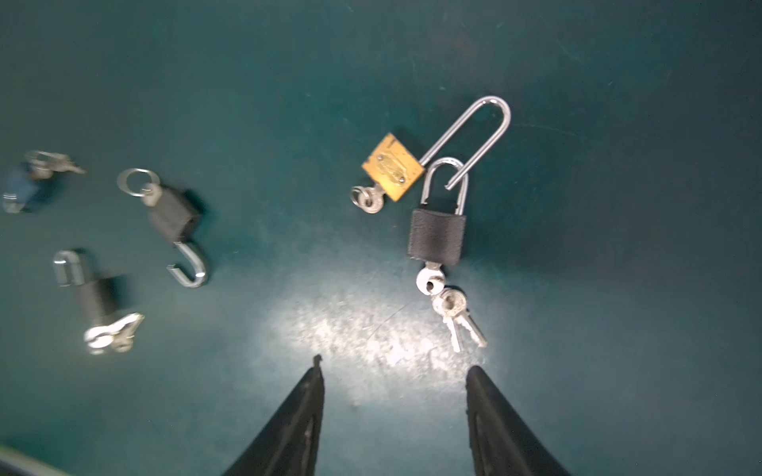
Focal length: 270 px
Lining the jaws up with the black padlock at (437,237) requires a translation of 1.0 inches right and 0.5 inches up.
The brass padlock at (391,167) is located 4.2 inches from the end effector's fingertips.
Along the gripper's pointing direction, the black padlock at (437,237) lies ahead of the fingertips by 3.0 inches.
